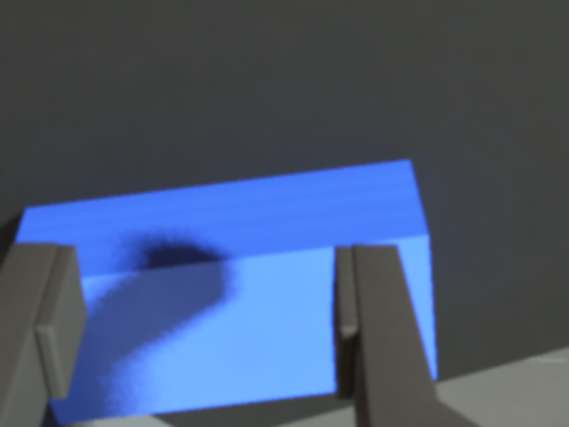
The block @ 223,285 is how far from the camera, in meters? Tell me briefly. Around 0.149 m.
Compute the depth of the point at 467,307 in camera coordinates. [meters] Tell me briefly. It's roughly 0.183 m from the lens.
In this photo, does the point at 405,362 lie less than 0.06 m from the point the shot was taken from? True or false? false
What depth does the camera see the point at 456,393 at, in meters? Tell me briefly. 0.200 m or so.
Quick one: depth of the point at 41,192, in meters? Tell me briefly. The depth is 0.161 m.
